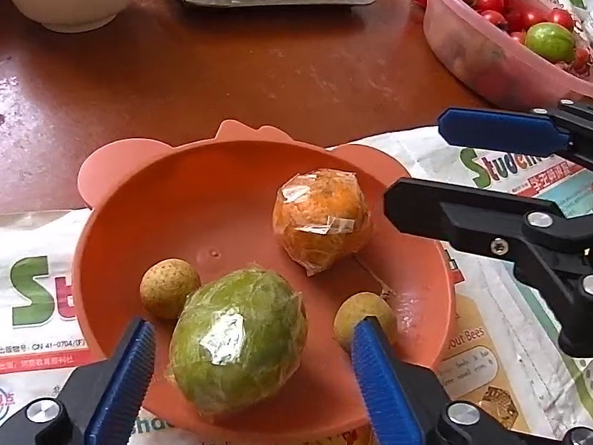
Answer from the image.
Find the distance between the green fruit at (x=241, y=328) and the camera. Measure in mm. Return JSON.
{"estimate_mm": 131}
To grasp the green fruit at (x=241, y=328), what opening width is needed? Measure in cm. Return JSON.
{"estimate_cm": 5}
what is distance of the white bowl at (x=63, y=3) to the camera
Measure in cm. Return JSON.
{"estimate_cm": 24}
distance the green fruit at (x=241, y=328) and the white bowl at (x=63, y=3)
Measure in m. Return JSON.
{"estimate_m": 0.24}
